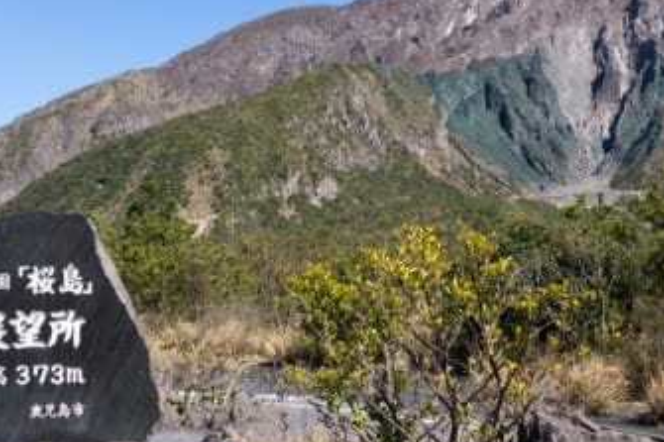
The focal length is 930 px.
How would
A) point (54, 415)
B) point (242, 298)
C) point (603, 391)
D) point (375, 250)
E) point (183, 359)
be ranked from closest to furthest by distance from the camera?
1. point (375, 250)
2. point (54, 415)
3. point (603, 391)
4. point (183, 359)
5. point (242, 298)

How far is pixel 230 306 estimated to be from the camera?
18.8 m

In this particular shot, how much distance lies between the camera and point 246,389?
13011 mm

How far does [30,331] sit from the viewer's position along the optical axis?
696cm

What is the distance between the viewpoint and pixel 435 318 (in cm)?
557

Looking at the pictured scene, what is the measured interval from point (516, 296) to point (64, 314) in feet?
10.6

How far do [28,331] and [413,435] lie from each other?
9.28 ft

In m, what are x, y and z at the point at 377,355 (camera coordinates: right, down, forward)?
(0.29, 0.82, 5.82)

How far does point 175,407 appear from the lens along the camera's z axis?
9628 mm

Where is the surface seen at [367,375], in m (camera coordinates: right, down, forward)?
(0.23, 0.92, 5.72)

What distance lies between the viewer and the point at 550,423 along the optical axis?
605 centimetres

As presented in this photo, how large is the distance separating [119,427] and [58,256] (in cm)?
126

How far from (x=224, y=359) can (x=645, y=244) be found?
6.57m

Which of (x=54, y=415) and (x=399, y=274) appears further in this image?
(x=54, y=415)

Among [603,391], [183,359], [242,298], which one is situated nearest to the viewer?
[603,391]

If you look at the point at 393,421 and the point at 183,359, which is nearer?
the point at 393,421

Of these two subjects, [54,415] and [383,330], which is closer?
[383,330]

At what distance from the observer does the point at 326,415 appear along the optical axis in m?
5.79

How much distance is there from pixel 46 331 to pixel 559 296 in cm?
367

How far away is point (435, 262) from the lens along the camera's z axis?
5.51 meters

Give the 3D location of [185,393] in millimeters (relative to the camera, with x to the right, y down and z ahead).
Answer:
(-1442, 1733, 10006)

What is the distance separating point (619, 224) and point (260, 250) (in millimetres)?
12061

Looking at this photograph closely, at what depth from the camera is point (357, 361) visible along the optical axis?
18.7 ft
